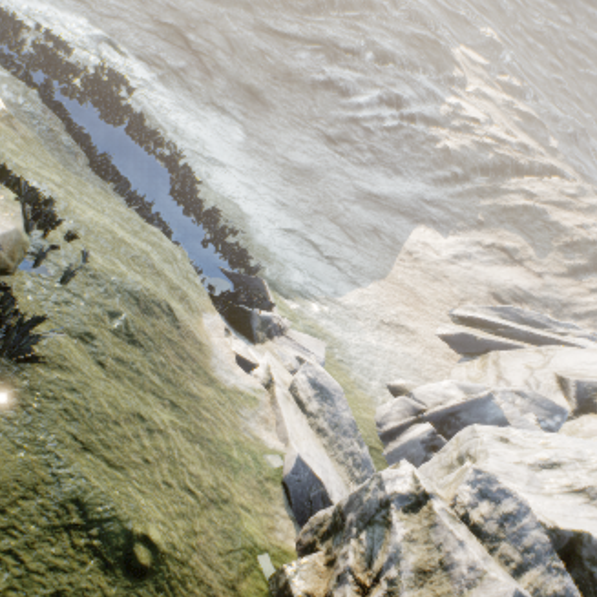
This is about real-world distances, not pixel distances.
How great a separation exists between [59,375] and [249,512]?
8.86ft

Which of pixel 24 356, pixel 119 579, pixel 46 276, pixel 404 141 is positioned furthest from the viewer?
pixel 404 141

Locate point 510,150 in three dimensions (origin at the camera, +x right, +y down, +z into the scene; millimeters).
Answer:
(15275, -10542, 40205)

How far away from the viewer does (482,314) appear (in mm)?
22604

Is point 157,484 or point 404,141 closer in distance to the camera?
point 157,484

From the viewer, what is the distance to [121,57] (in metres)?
22.6

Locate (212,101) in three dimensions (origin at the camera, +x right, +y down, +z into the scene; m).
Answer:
(-3.39, -8.23, 25.47)

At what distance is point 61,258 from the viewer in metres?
7.33

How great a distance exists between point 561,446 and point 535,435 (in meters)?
0.64

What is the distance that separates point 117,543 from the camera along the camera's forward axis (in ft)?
16.3

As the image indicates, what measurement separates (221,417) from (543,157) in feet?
139

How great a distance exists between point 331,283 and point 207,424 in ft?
37.9

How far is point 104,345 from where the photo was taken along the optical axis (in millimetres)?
6843

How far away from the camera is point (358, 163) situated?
97.4ft

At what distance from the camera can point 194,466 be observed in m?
6.80

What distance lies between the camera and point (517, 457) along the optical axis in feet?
30.1

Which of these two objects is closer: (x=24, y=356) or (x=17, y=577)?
(x=17, y=577)

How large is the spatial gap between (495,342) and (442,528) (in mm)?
15719

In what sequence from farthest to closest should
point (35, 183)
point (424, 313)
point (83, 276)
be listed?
point (424, 313) → point (35, 183) → point (83, 276)

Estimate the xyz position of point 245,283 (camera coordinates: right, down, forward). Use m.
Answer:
(-1.18, -0.34, 14.60)

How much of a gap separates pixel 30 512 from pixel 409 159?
30161mm

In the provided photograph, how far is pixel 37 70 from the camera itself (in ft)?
57.6

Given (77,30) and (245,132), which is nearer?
(77,30)
